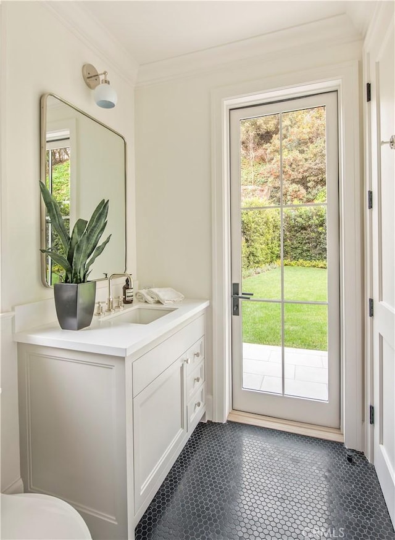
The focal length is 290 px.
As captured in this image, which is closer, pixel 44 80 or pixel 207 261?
pixel 44 80

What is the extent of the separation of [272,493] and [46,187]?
1857mm

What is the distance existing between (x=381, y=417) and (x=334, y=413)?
469 millimetres

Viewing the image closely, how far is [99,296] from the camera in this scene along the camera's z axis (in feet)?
6.07

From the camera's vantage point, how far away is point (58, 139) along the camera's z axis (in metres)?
1.53

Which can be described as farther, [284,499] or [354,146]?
[354,146]

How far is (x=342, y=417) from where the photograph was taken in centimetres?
189

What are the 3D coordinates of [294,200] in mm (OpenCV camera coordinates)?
(660, -476, 1978)

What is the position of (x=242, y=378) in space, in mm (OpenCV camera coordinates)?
(328, 800, 2137)

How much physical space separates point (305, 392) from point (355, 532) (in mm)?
806

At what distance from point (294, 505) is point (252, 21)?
2596mm

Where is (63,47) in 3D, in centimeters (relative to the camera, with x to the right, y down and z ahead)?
(-73, -121, 157)

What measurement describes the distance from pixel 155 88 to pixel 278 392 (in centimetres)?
239

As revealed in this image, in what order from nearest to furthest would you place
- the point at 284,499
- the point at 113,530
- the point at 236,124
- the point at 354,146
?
the point at 113,530, the point at 284,499, the point at 354,146, the point at 236,124

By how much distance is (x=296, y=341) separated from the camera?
2002 millimetres

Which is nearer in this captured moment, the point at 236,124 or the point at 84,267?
the point at 84,267

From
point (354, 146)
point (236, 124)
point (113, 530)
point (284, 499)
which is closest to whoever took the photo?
point (113, 530)

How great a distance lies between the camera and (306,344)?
1983mm

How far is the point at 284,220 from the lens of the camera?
6.56ft

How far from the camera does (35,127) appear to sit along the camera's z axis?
55.9 inches

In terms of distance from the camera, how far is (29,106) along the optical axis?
4.56 ft

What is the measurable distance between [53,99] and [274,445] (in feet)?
7.61

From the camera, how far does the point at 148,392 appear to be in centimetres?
127
